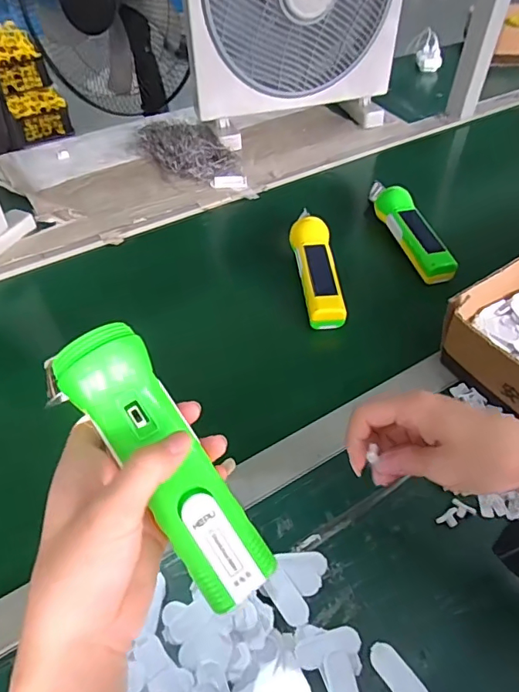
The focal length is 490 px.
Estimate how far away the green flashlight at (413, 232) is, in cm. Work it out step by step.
Edges: (376, 181), (445, 281)
Real size ≈ 17.0 cm
Size in pixels = √((445 - 376)² + (281 - 181)²) = 121 px
Depth = focal length × real size / size in pixels = 490 × 17.0 / 121 = 68.8 cm
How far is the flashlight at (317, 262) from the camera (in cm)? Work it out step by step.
Edges: (303, 209), (330, 329)
Real size ≈ 15.9 cm
Size in pixels = √((330 - 303)² + (329 - 209)²) = 123 px
Depth = focal length × real size / size in pixels = 490 × 15.9 / 123 = 63.3 cm
